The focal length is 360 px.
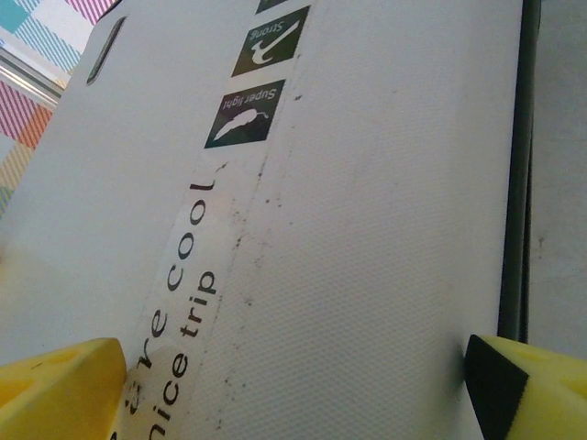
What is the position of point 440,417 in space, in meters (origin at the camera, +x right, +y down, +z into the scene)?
(0.036, 0.047, 0.086)

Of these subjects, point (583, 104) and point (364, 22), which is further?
point (583, 104)

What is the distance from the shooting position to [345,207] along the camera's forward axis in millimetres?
95

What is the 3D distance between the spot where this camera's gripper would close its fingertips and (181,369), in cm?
3.0

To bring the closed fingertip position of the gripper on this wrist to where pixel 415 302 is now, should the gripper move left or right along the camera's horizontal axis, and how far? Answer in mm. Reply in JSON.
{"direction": "right", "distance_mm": 30}

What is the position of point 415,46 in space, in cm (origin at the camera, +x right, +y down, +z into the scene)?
(3.9, -5.4, 11.0)

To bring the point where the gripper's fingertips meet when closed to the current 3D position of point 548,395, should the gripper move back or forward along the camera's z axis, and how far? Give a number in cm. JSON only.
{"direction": "back", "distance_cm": 2.8}

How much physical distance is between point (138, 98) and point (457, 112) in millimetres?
153

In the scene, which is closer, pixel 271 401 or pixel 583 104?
pixel 271 401

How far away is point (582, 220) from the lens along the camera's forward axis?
0.235 metres

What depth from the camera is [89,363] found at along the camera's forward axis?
79mm

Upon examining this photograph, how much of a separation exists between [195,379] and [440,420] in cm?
6.0

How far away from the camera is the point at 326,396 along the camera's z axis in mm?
81

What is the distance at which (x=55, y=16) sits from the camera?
0.531 m

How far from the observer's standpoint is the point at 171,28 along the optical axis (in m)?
0.190

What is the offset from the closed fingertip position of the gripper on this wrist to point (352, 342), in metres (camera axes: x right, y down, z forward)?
(0.013, -0.007, -0.008)

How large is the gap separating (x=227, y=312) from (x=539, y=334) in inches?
8.66

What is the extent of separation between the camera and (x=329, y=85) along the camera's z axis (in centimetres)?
10.8

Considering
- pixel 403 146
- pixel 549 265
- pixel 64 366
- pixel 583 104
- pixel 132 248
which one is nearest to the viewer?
pixel 64 366

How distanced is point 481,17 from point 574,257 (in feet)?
0.607

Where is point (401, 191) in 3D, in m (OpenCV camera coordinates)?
(0.030, -0.008, 0.097)

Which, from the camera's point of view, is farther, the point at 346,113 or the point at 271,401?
the point at 346,113

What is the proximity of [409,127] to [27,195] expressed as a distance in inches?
9.54

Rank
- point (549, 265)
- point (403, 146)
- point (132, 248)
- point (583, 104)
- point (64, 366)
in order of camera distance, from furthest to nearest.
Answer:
1. point (583, 104)
2. point (549, 265)
3. point (132, 248)
4. point (403, 146)
5. point (64, 366)

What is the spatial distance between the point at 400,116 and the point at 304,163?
31 millimetres

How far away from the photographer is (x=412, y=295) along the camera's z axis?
0.293ft

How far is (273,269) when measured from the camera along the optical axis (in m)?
0.093
